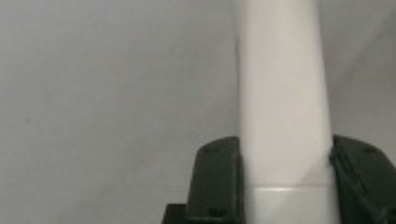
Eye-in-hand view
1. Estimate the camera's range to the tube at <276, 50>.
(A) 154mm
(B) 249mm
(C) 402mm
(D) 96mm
(D)
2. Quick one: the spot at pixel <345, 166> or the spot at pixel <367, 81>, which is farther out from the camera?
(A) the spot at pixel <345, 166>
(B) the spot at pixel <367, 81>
(B)
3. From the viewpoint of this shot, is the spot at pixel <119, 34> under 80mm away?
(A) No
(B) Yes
(A)
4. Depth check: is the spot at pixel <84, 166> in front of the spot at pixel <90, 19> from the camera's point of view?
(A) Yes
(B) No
(A)
